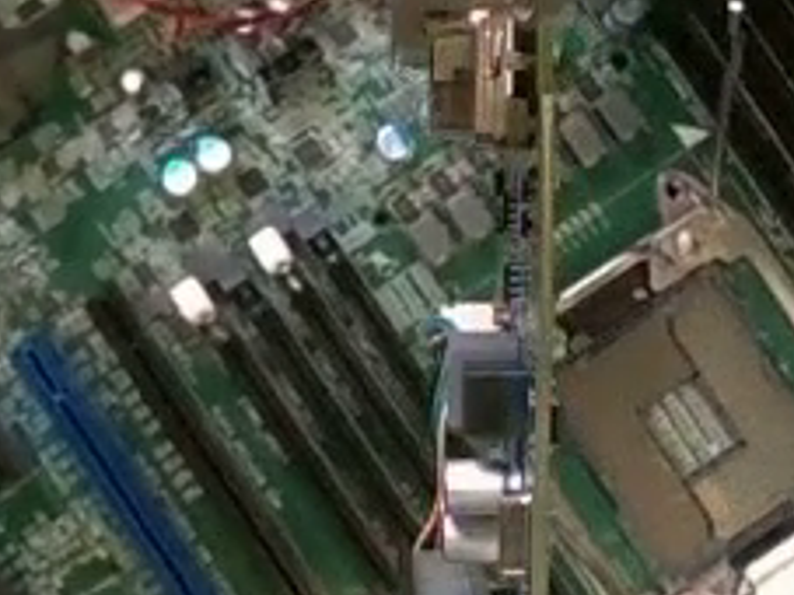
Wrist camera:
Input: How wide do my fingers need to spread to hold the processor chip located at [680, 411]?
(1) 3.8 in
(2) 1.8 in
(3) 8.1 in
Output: 2
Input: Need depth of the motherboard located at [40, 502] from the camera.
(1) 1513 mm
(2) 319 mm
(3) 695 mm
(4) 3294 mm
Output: 2
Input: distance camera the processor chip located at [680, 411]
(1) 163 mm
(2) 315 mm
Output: 2
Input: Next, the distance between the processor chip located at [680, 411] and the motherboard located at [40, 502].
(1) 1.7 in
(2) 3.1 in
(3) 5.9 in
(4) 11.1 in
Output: 3
